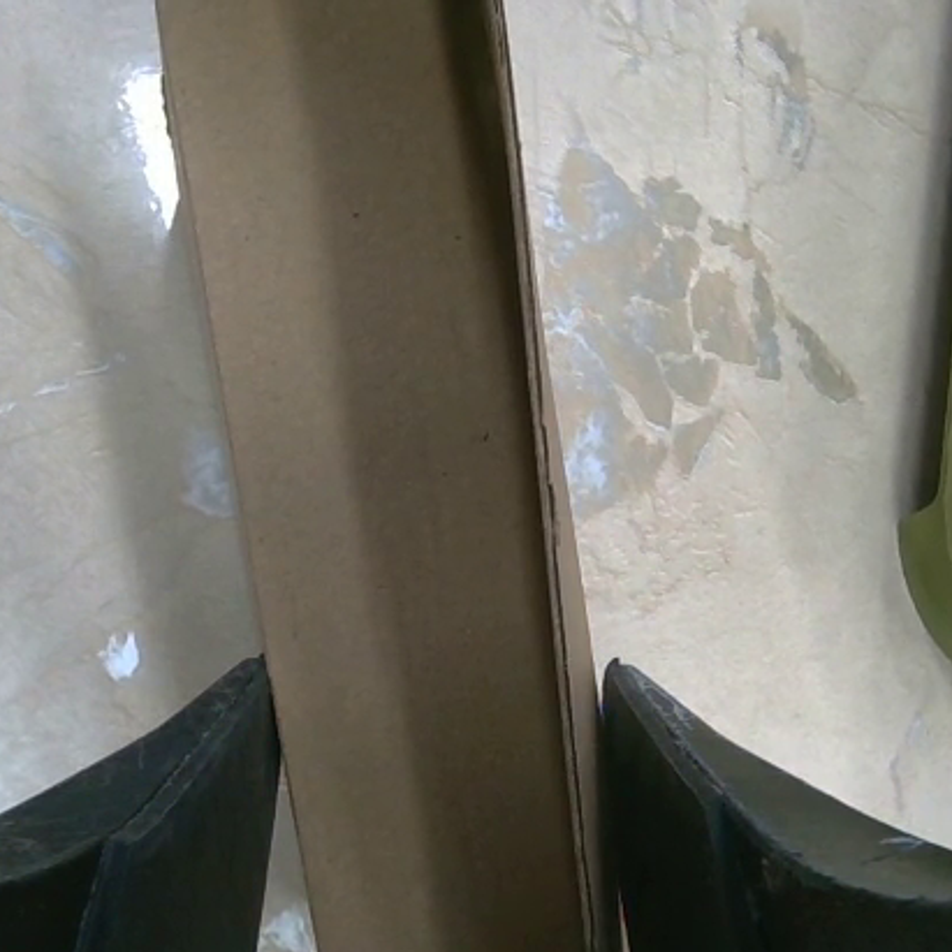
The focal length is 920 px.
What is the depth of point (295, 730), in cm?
13.4
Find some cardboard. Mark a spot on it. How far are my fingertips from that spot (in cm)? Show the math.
Where the fingertips would meet: at (442, 680), depth ≈ 14.9 cm
Cardboard: at (343, 133), depth ≈ 13.2 cm
Forward = object depth - fingertip depth = 13.2 - 14.9 = -1.7 cm
Right of the fingertips ≈ -1.4 cm
Down from the fingertips ≈ -8.1 cm
Distance = √(forward² + right² + down²) = √((-1.7)² + (-1.4)² + (-8.1)²) = 8.4 cm
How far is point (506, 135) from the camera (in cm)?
13.2
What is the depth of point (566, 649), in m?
0.13
